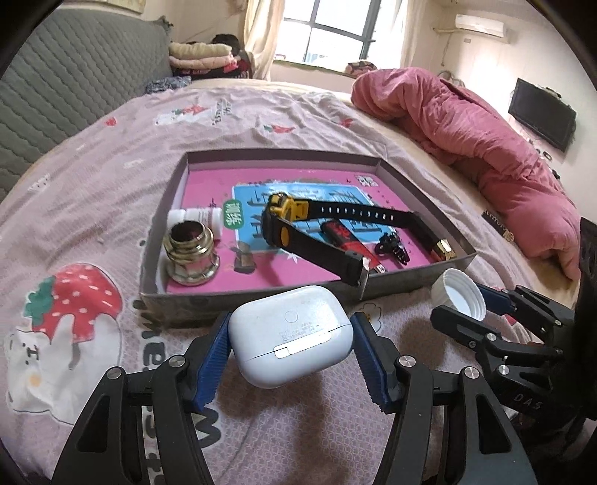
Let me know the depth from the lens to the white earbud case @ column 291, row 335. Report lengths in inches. 3.9 in.
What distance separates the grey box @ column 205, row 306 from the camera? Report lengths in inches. 5.0 in.
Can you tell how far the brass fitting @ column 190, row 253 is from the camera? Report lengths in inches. 5.8 in.
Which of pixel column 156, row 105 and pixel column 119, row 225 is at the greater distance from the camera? Pixel column 156, row 105.
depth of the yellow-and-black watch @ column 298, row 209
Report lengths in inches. 8.1 in.
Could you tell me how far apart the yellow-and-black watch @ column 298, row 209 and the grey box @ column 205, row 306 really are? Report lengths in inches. 4.8 in.
